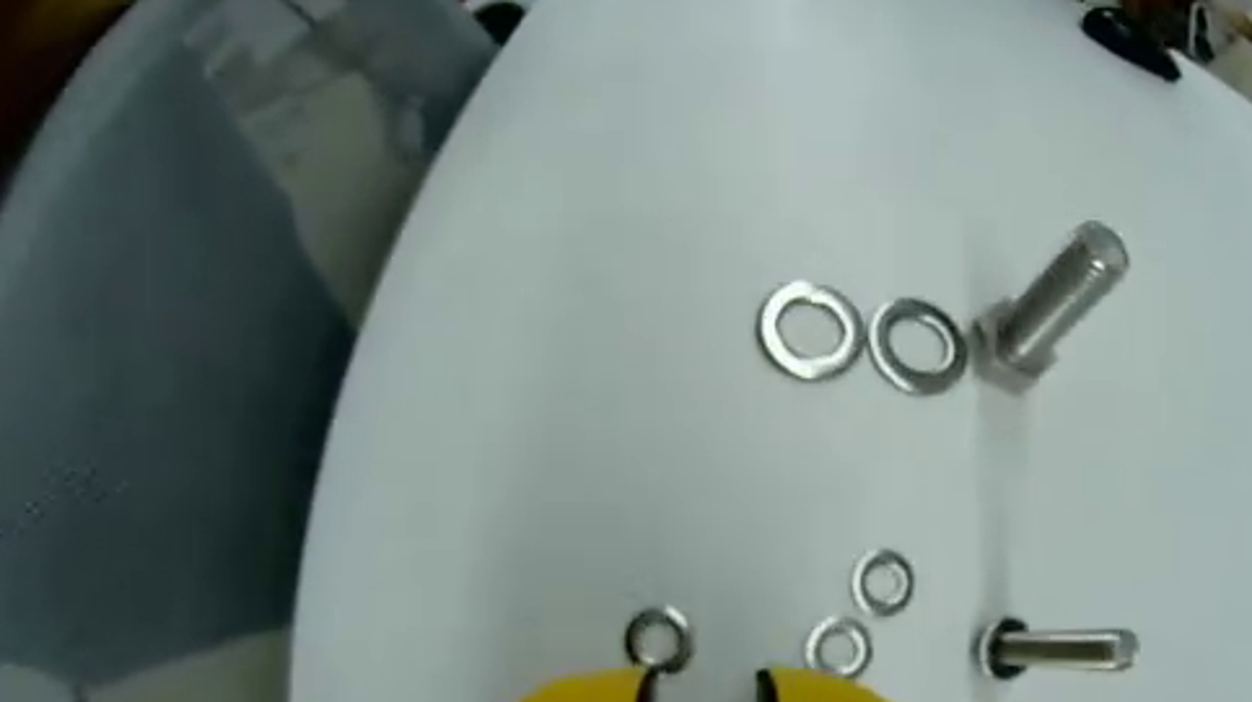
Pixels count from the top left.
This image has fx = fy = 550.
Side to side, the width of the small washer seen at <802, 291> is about 3.5cm.
